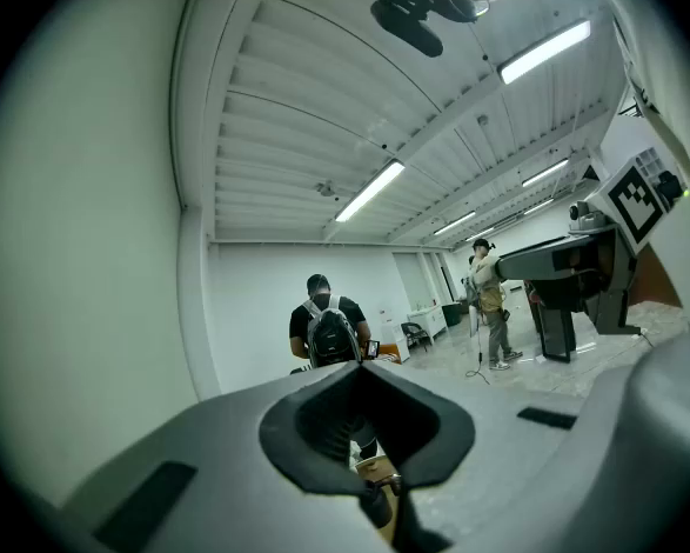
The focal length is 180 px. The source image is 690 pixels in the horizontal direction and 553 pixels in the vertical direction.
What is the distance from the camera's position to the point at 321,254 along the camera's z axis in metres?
3.605

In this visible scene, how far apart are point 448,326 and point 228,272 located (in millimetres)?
5570

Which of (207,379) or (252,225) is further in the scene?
(252,225)

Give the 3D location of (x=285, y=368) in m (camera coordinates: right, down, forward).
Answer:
(-0.941, 1.432, 2.522)

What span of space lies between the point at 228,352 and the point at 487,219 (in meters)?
7.248

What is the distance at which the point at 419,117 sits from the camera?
1.417 meters

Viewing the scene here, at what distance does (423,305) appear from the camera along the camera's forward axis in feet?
16.440

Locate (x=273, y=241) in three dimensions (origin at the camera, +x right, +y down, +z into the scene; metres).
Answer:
(-1.216, -0.585, 2.877)

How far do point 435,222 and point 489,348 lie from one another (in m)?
3.575

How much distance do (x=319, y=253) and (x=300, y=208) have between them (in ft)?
3.718

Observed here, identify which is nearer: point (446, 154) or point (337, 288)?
point (446, 154)

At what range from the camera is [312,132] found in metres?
1.439

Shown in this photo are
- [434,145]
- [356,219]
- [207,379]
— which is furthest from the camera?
[356,219]

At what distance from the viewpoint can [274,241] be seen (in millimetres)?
2890

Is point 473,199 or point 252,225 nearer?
point 252,225

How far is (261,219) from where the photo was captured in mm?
2583

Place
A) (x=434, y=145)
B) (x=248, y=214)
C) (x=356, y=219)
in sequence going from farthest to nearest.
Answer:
(x=356, y=219)
(x=248, y=214)
(x=434, y=145)

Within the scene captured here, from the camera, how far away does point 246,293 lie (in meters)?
2.575

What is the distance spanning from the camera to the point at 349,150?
1761 millimetres

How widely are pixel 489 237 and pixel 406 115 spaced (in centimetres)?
535.3

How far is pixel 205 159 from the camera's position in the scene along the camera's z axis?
111.6cm

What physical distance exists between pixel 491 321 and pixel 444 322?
2877mm

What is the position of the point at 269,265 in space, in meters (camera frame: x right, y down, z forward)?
(-1.292, -0.190, 2.932)
